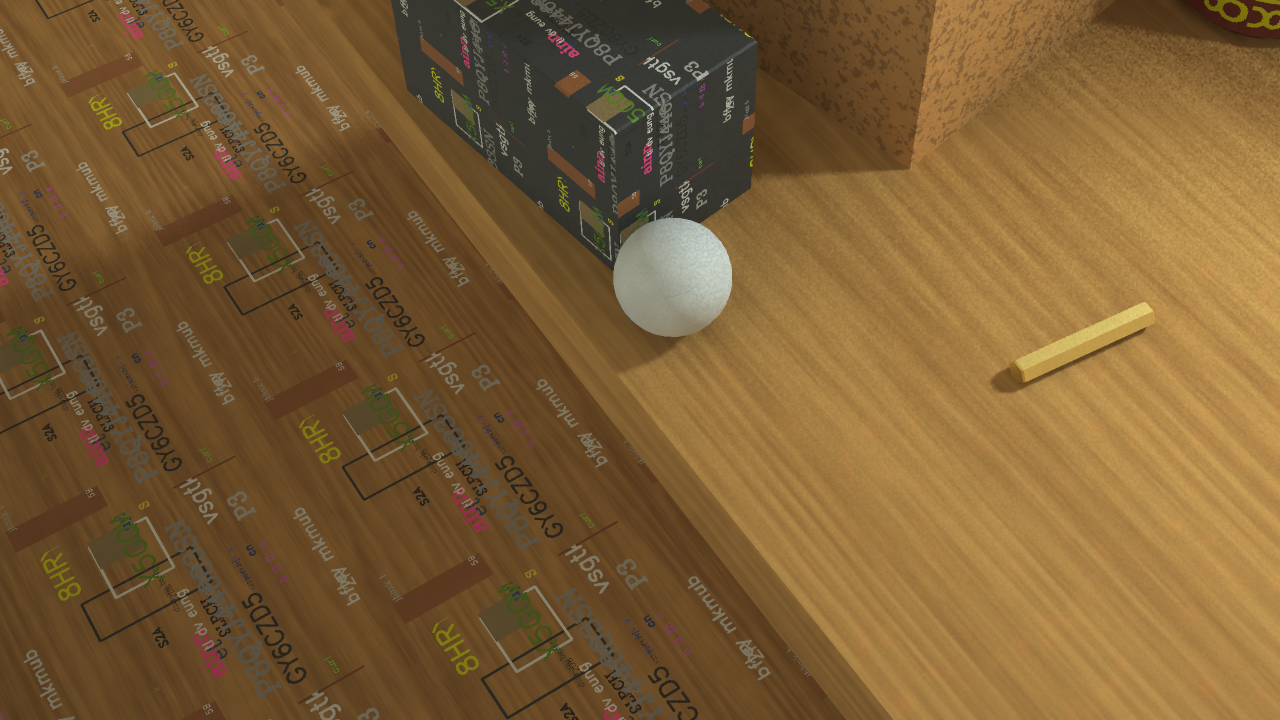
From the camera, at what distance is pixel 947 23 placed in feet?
1.904

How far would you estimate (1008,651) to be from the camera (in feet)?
1.686

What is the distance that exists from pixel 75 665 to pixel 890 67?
3.260 ft

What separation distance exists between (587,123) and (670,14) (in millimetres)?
52

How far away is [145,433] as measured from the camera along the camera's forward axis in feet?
4.907

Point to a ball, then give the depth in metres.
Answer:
(672, 277), 0.556 metres

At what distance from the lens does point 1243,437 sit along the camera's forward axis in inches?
21.94

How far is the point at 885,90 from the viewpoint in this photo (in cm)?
61.2

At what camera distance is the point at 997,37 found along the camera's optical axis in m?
0.617

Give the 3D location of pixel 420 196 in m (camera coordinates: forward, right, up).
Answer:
(1.652, -0.211, 0.157)

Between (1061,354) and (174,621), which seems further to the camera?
(174,621)

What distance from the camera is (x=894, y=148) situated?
0.629 metres

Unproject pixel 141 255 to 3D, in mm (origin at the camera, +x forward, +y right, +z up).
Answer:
(1616, -468, 98)

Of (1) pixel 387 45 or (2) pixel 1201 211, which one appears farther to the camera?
(1) pixel 387 45

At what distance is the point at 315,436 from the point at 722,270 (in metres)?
0.981

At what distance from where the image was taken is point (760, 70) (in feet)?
2.169

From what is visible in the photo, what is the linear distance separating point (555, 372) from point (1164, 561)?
1.024m

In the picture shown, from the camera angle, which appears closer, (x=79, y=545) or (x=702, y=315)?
(x=702, y=315)
